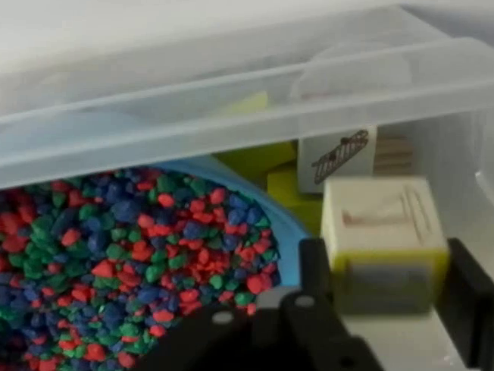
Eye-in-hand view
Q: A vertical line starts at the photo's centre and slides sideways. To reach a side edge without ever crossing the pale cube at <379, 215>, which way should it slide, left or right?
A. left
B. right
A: A.
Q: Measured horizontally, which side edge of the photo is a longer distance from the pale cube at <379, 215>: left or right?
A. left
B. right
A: A.
